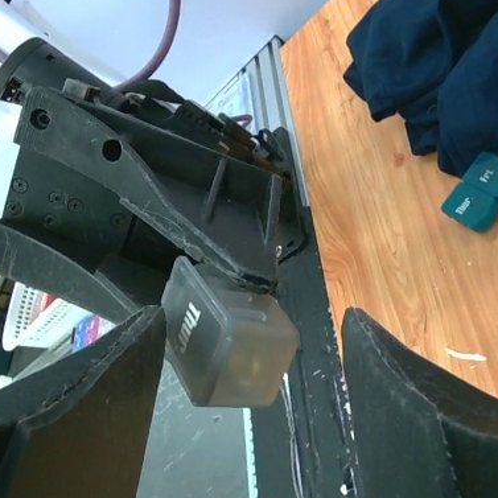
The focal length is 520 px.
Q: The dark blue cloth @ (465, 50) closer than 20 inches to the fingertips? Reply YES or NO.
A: YES
